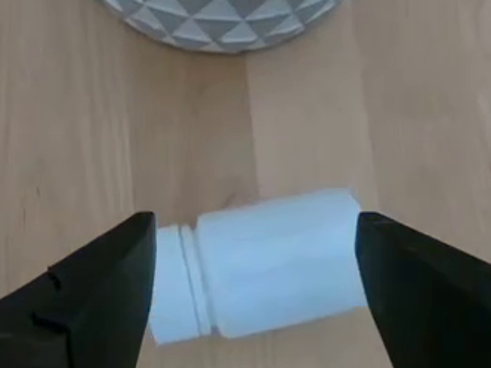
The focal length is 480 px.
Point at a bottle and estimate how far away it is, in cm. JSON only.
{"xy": [256, 269], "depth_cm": 14.4}
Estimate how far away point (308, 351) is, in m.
0.170
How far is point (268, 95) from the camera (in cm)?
18.9
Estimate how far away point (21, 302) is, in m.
0.065
